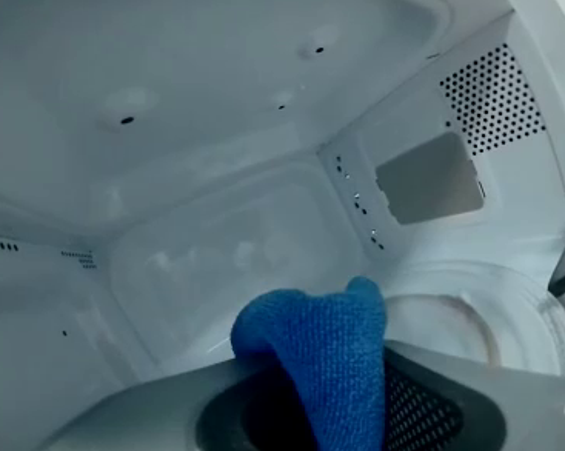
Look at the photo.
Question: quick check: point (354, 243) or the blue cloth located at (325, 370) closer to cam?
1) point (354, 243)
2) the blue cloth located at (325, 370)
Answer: 2

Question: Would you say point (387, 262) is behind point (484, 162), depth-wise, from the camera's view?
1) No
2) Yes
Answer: 2

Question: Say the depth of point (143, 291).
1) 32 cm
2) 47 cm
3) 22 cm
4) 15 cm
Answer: 3

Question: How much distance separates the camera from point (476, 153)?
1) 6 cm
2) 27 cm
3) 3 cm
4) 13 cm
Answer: 4

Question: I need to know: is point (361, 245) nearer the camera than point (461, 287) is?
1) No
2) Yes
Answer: 1

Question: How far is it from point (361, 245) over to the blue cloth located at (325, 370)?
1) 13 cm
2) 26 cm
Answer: 2

